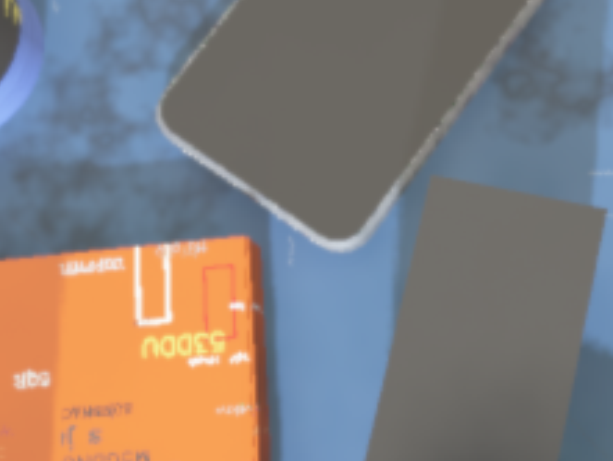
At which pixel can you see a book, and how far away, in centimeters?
[1, 440], 27.6 centimeters

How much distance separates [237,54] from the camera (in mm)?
297

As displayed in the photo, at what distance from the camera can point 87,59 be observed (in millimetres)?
316

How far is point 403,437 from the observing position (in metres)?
0.21

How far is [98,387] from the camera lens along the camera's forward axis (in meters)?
0.27

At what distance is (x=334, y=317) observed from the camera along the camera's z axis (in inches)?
11.05

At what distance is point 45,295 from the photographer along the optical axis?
11.17 inches

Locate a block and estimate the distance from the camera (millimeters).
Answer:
(486, 373), 214 millimeters
